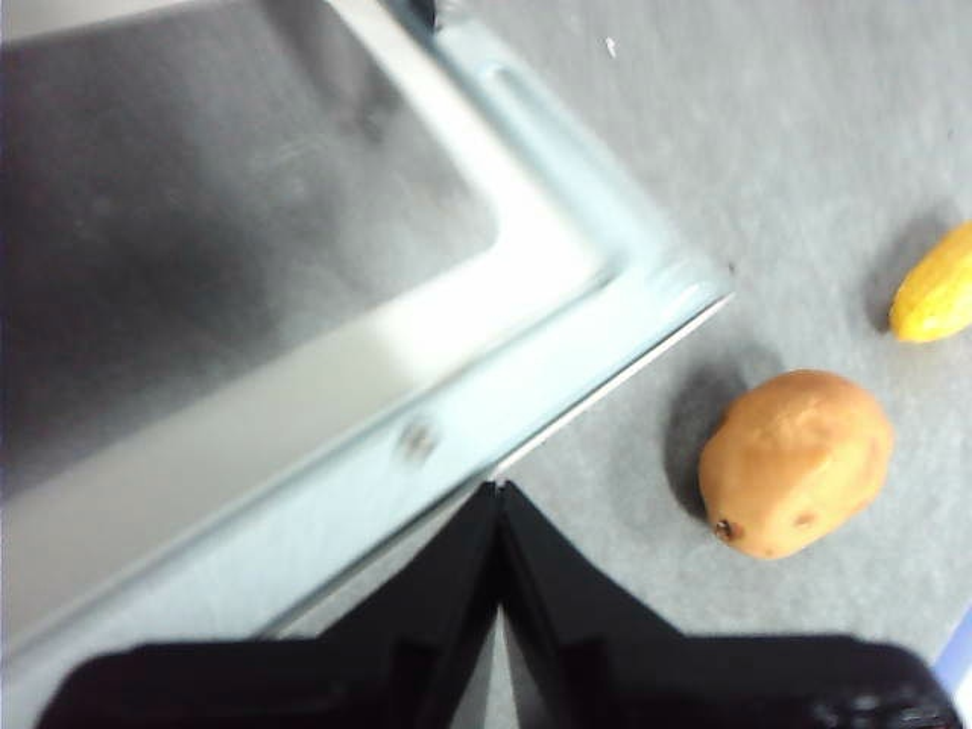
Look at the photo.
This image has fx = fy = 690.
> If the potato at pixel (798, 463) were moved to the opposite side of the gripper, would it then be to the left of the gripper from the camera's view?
Yes
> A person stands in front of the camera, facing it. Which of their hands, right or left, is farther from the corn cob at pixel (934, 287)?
Right
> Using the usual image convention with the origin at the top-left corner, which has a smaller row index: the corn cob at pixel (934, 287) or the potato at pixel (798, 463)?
The corn cob
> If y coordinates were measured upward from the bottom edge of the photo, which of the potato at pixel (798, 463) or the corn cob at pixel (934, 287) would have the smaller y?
The potato
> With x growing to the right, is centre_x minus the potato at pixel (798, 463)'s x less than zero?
Yes
